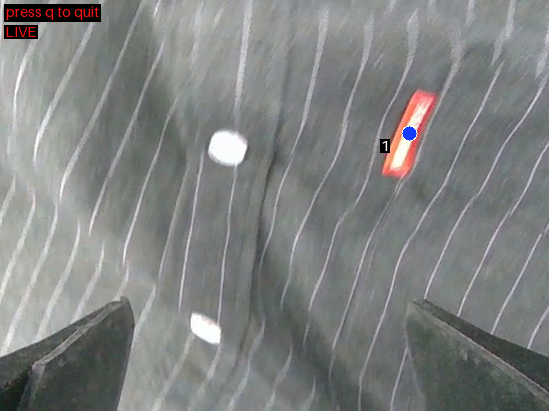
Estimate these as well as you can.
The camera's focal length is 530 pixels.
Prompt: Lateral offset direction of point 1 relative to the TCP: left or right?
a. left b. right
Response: b

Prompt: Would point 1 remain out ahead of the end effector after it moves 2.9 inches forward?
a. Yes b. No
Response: b

